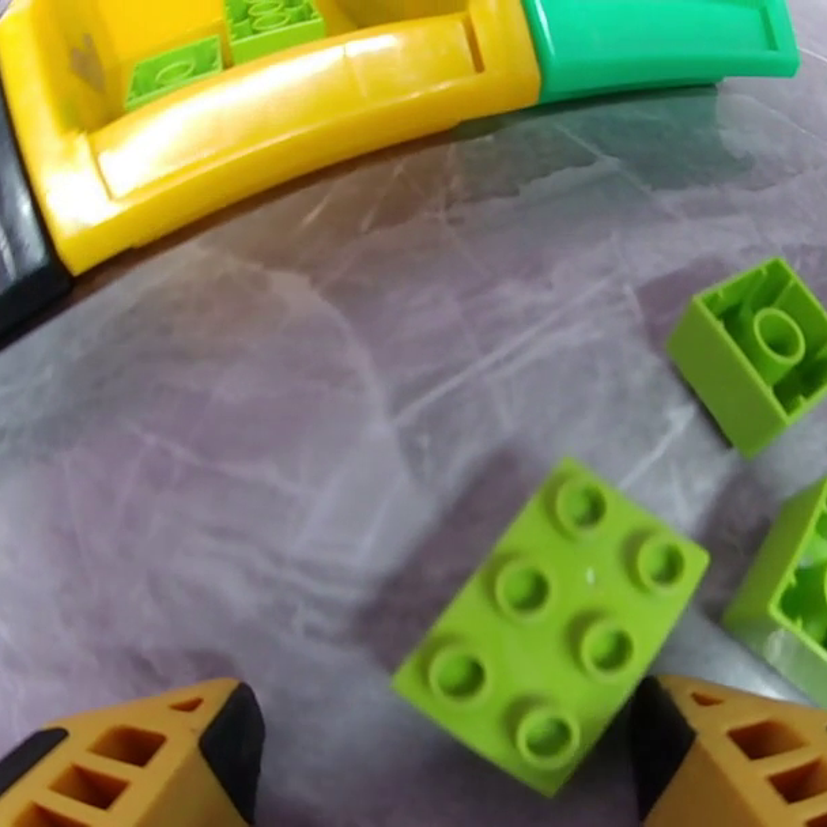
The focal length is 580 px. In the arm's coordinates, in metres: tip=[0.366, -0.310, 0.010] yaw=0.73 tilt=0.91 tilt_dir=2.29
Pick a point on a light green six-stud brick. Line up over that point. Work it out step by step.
Light green six-stud brick: at (552, 625)
Spot straight below the gripper: (462, 706)
Offset right in the picture ≈ 0.013 m
Offset up in the picture ≈ 0.013 m
Picture right, in the arm's axes = (cos(yaw), sin(yaw)) = (cos(0.73), sin(0.73)) = (0.745, 0.667)
Picture up, in the arm's axes = (-sin(yaw), cos(yaw)) = (-0.667, 0.745)
Move = offset right * picture right + offset up * picture up = 0.013 * (0.745, 0.667) + 0.013 * (-0.667, 0.745) = (0.001, 0.018) m
Target = tip + move = (0.366, -0.310) + (0.001, 0.018) = (0.367, -0.292) m
Length of the move = sqrt(0.001^2 + 0.018^2) = 0.018 m
Already lined up (within 0.02 m)? 0.018 < 0.02, so yes
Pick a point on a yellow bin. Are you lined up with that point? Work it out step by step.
Yellow bin: at (274, 114)
Spot straight below the gripper: (462, 706)
Offset right in the picture ≈ -0.041 m
Offset up in the picture ≈ 0.110 m
Picture right, in the arm's axes = (cos(yaw), sin(yaw)) = (cos(0.73), sin(0.73)) = (0.745, 0.667)
Picture up, in the arm's axes = (-sin(yaw), cos(yaw)) = (-0.667, 0.745)
Move = offset right * picture right + offset up * picture up = -0.041 * (0.745, 0.667) + 0.110 * (-0.667, 0.745) = (-0.104, 0.055) m
Target = tip + move = (0.366, -0.310) + (-0.104, 0.055) = (0.262, -0.255) m
Length of the move = sqrt((-0.104)^2 + 0.055^2) = 0.118 m
Lined up (within 0.02 m)? 0.118 >= 0.02, so no
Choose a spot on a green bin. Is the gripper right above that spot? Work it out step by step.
Green bin: at (656, 53)
Spot straight below the gripper: (462, 706)
Offset right in the picture ≈ 0.056 m
Offset up in the picture ≈ 0.154 m
Picture right, in the arm's axes = (cos(yaw), sin(yaw)) = (cos(0.73), sin(0.73)) = (0.745, 0.667)
Picture up, in the arm's axes = (-sin(yaw), cos(yaw)) = (-0.667, 0.745)
Move = offset right * picture right + offset up * picture up = 0.056 * (0.745, 0.667) + 0.154 * (-0.667, 0.745) = (-0.061, 0.152) m
Target = tip + move = (0.366, -0.310) + (-0.061, 0.152) = (0.305, -0.158) m
Length of the move = sqrt((-0.061)^2 + 0.152^2) = 0.164 m
Lined up (within 0.02 m)? 0.164 >= 0.02, so no
